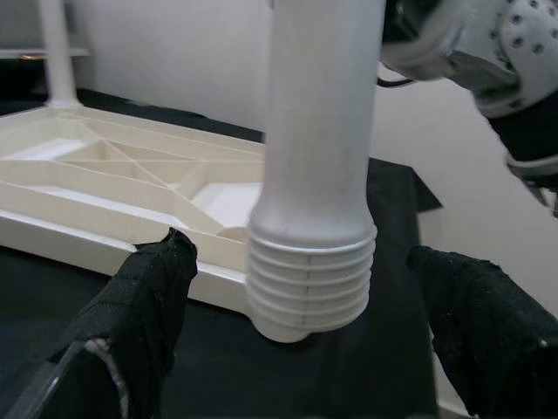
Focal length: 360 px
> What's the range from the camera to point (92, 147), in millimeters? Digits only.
486
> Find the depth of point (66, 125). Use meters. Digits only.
0.552
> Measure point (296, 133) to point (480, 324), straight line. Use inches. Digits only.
3.3
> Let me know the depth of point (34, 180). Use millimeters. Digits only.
405
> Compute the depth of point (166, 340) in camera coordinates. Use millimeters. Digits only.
78
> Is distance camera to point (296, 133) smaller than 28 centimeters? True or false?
True.
